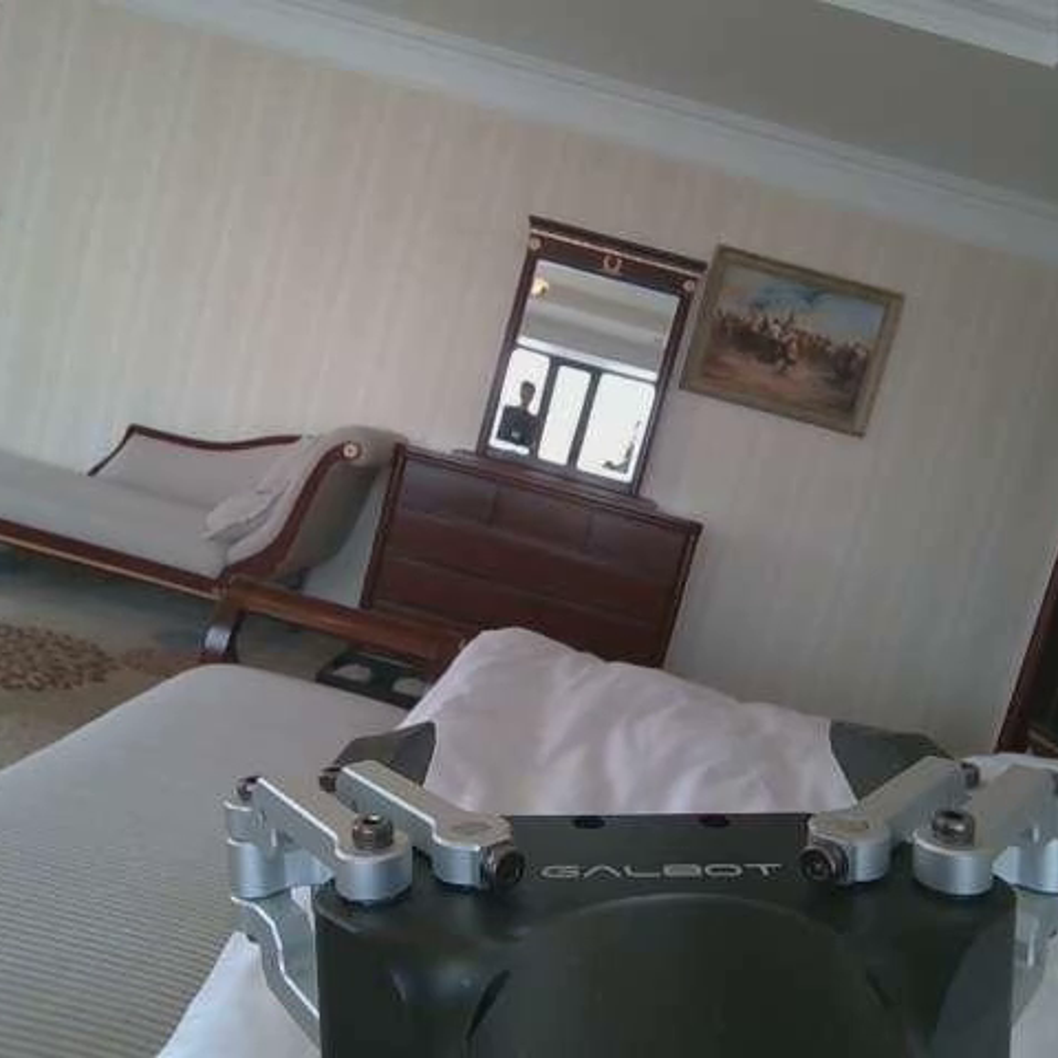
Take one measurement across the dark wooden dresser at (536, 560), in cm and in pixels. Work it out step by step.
Real size ≈ 114.7 cm
Edge pixels: (381, 521), (683, 597)
Size in the image = √((683 - 381)² + (597 - 521)²) = 311 px
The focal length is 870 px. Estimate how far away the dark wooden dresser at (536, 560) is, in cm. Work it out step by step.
Depth = focal length · real size / size in the image = 870 · 114.7 / 311 = 320.9 cm
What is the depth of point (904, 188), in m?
3.58
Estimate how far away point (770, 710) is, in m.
1.68
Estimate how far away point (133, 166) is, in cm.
355.9
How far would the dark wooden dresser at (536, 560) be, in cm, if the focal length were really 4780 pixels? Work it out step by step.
Depth = focal length · real size / size in the image = 4780 · 114.7 / 311 = 1762.9 cm
